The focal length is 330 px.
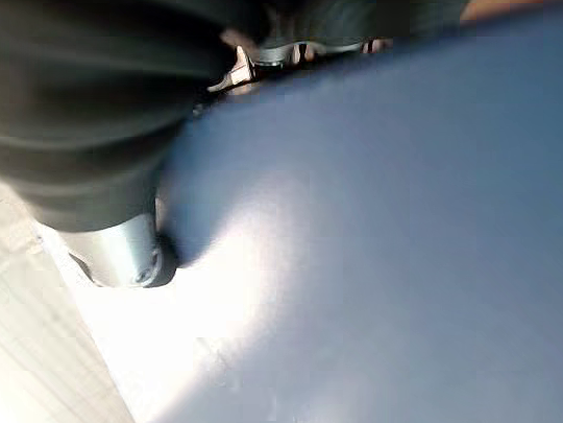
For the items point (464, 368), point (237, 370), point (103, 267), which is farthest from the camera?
point (237, 370)

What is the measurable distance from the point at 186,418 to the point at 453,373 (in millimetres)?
174

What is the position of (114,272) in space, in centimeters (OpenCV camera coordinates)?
(-4.9, 1.8, 9.2)

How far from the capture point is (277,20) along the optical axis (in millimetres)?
72

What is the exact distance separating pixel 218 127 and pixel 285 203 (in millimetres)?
23

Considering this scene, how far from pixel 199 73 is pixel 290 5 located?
0.88 inches

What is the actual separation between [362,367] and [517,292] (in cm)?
4.2

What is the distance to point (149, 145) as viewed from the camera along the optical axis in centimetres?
7.2

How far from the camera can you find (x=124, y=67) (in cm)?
5.5

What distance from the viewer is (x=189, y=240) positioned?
99 millimetres

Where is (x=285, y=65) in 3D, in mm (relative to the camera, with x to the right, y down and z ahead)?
(1, -34, 81)

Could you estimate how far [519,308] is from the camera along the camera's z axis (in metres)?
0.059

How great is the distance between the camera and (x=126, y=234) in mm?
85

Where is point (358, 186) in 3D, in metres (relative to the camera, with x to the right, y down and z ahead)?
(0.015, -0.005, 0.065)

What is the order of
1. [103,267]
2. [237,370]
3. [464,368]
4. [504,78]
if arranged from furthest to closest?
[237,370] > [103,267] > [464,368] > [504,78]

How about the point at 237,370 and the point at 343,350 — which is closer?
the point at 343,350

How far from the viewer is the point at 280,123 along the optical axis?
0.221 feet

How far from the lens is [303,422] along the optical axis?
4.48 inches

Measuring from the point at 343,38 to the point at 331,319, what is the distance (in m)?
0.063

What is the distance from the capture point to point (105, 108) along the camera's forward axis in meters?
0.057

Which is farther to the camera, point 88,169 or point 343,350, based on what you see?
point 343,350

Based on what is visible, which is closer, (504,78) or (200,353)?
(504,78)

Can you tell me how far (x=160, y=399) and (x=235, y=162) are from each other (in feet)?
0.577
